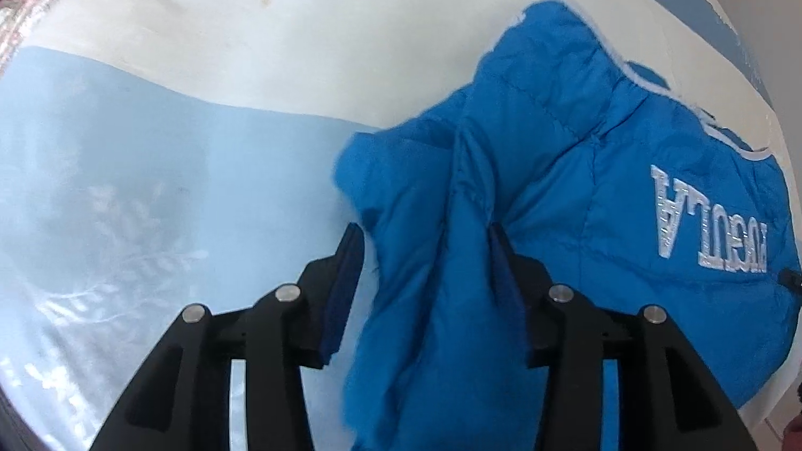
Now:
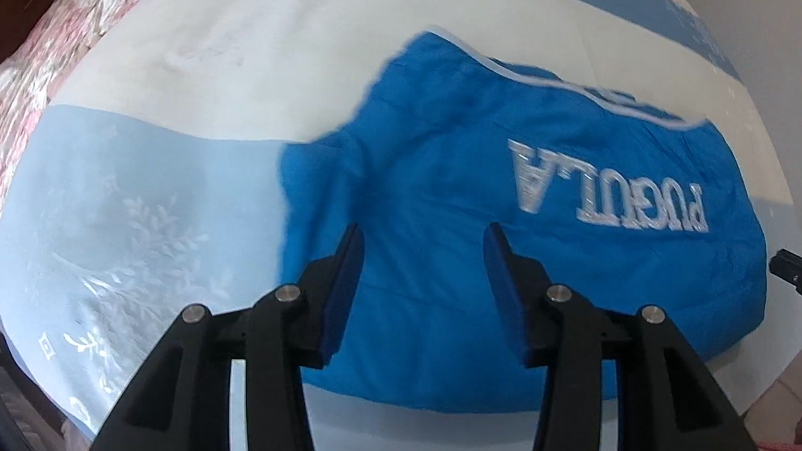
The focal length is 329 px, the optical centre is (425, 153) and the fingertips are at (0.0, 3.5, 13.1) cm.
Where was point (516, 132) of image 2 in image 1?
[657, 156]
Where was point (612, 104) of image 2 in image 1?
[707, 125]
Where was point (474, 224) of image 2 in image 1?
[624, 279]
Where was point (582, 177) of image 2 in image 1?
[702, 212]
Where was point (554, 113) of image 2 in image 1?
[684, 135]
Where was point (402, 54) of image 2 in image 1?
[529, 24]
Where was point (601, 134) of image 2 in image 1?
[710, 162]
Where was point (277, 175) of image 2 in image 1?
[331, 173]
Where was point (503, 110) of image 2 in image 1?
[643, 125]
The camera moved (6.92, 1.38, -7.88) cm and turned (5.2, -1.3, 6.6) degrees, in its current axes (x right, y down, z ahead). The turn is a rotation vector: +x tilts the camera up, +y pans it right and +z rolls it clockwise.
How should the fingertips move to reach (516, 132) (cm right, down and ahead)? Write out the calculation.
Same point in image 1: (657, 156)
Lens distortion: too large to triangulate
Depth by eye ~ 23.1 cm
Right of the camera ~ 6.6 cm
Down from the camera ~ -1.5 cm
From the fingertips = (right, down, depth) - fingertips = (6.6, -1.5, 23.1) - (0.0, 3.5, 13.1) = (6.6, -5.0, 10.0) cm
Would closing now pinch that exact spot? no
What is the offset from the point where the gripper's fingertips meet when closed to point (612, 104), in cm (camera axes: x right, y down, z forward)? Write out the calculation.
Same point in image 1: (707, 125)
Lens distortion: too large to triangulate
Depth by eye ~ 29.3 cm
Right of the camera ~ 19.0 cm
Down from the camera ~ -5.0 cm
From the fingertips = (right, down, depth) - fingertips = (19.0, -5.0, 29.3) - (0.0, 3.5, 13.1) = (19.0, -8.5, 16.2) cm
Would closing now pinch that exact spot? no
